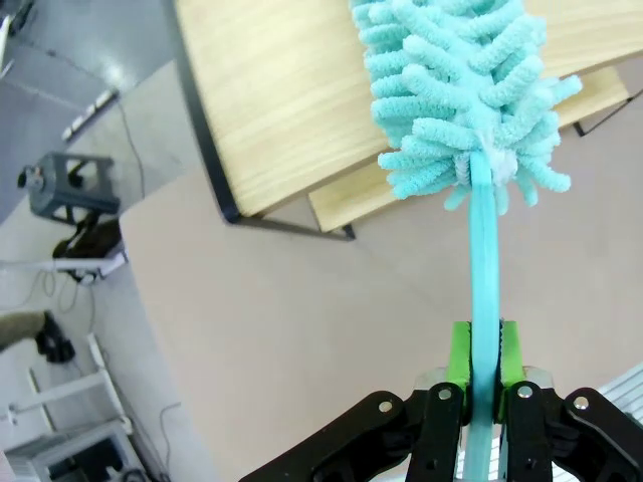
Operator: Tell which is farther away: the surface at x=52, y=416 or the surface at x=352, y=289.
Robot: The surface at x=52, y=416.
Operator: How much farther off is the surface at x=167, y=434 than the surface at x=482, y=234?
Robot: 1.63 m.
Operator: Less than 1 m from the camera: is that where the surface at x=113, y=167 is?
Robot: No.
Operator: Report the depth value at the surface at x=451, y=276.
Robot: 0.51 m.
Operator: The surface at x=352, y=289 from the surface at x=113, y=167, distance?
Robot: 1.67 m.
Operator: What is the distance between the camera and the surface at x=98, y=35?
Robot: 1.64 m.
